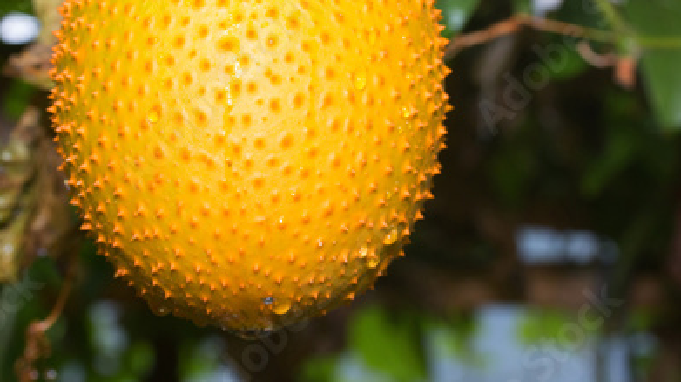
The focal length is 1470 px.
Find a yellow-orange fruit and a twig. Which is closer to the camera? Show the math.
Yellow-orange fruit: at (249, 91), depth ≈ 35.3 cm
Twig: at (528, 23), depth ≈ 49.5 cm
Depths: 35.3 < 49.5
Closer to the camera: yellow-orange fruit
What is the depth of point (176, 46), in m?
0.357
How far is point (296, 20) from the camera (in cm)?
35.6
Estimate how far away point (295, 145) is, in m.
0.353
